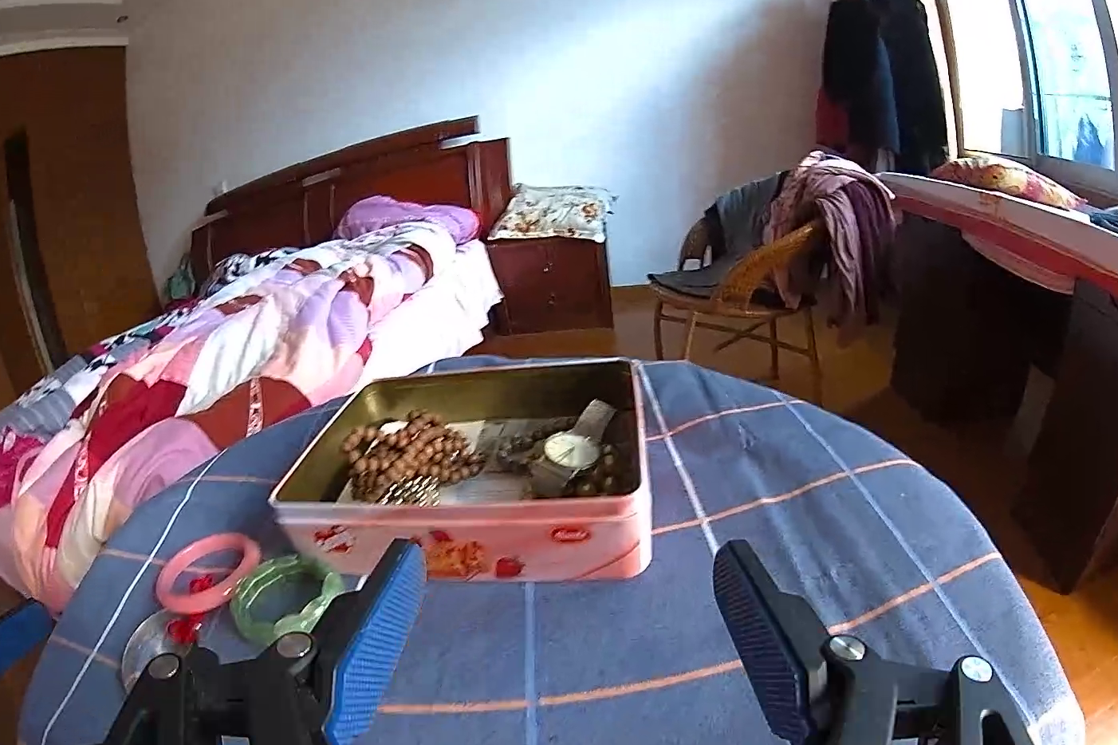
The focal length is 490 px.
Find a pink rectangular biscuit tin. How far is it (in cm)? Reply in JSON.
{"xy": [560, 538], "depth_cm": 20.6}
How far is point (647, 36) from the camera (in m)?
1.786
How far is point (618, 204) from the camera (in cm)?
219.5
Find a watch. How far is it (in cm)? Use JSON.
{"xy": [572, 452], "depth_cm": 25.5}
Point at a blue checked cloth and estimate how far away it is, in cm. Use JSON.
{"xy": [568, 744], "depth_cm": 14.6}
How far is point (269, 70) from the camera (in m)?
1.844
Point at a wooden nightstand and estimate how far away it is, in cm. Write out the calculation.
Position in the image: (555, 283)
Opposite edges: (500, 287), (609, 279)
Apparent size = sqrt((609 - 500)**2 + (287 - 279)**2) = 109 px
Physical size ~ 46.9 cm
Distance = focal length * physical size / apparent size = 490 * 46.9 / 109 = 210.8 cm
